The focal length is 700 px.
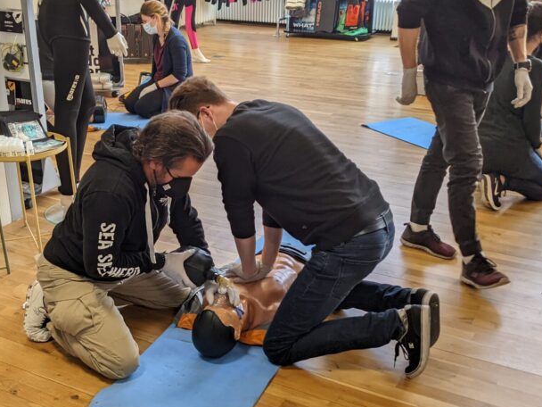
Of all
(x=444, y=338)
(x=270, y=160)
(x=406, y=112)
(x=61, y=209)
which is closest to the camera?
(x=270, y=160)

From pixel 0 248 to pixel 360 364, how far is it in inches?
81.0

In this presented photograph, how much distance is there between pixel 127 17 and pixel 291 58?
6.81ft

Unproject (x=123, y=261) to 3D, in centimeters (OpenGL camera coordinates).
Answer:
(-56, -22, -262)

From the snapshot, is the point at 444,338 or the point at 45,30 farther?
the point at 45,30

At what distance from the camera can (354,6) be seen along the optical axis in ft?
32.4

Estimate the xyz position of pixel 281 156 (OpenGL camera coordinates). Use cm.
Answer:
(3, 16, -246)

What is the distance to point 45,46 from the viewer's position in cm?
539

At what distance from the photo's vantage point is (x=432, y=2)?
3017mm

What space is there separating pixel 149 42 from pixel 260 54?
142cm

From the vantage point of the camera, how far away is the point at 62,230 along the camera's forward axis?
8.91ft

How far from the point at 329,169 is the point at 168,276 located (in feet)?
3.16

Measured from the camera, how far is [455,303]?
3250mm

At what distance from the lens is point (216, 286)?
2874mm

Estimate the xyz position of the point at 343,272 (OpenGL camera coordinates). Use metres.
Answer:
(0.26, -0.25, -2.57)

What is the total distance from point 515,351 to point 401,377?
531 mm

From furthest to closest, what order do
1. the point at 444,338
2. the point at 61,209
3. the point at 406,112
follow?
the point at 406,112
the point at 61,209
the point at 444,338

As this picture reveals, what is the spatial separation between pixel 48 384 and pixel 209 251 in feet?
3.51

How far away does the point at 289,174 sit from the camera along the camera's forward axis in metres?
2.48

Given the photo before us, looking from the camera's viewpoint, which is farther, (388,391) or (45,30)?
(45,30)

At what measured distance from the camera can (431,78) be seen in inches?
128

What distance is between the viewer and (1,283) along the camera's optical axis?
3.33 meters

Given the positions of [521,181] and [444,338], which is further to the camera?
[521,181]
